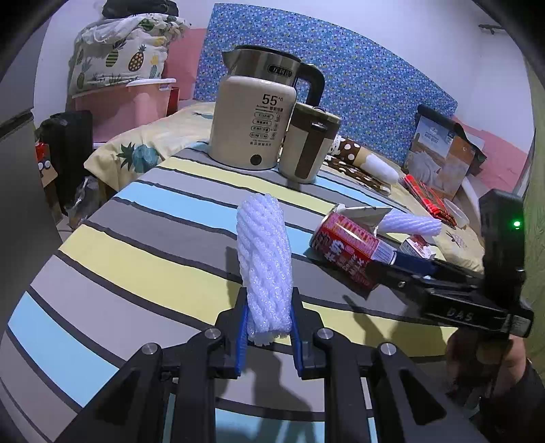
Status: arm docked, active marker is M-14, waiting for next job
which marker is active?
The active marker is M-14.
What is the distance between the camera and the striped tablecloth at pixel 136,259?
Approximately 15.8 cm.
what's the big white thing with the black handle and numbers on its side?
It's an electric kettle.
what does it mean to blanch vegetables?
boil briefly, then chill in ice water
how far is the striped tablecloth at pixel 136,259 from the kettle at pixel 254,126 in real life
Approximately 26.0 cm.
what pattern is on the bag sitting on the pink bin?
pineapples and leaves
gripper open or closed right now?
partly closed, around an object
